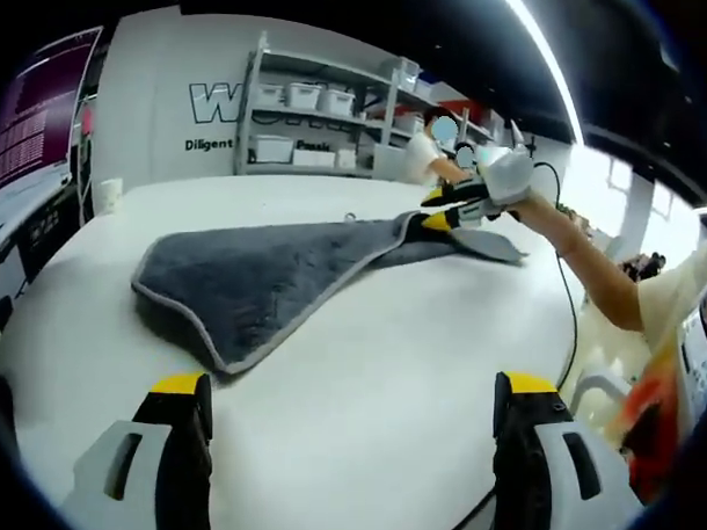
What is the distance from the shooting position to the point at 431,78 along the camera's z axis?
3088 mm

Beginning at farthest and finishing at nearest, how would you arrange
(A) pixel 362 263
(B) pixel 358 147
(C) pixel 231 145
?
(B) pixel 358 147
(C) pixel 231 145
(A) pixel 362 263

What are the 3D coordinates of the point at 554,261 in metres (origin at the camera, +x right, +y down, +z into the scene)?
(0.592, -0.013, 0.545)

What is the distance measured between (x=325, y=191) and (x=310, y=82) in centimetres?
242.8

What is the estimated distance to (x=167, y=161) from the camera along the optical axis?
5.949 feet

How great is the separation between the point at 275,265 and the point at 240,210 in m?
0.296

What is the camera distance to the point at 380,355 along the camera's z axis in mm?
184

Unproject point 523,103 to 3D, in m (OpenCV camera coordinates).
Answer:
(3.377, -3.220, 3.207)

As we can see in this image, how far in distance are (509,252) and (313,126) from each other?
110.38 inches

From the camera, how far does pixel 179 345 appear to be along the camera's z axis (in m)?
0.149

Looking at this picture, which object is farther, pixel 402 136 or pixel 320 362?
pixel 402 136

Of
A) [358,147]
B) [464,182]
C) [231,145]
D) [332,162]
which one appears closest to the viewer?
[464,182]

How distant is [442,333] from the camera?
0.219 m

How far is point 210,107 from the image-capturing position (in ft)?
6.048

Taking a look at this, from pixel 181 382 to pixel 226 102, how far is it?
2.846 m

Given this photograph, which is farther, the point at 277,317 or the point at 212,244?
the point at 212,244

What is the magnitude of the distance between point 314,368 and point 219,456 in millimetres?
93

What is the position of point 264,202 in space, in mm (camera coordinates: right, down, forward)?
(-218, -155, 565)

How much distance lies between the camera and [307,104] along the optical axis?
1.889m

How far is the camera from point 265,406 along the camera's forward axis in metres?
0.126

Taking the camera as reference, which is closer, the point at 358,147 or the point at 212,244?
the point at 212,244

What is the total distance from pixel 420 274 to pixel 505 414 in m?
0.269

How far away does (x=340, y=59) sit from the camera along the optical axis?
2269mm
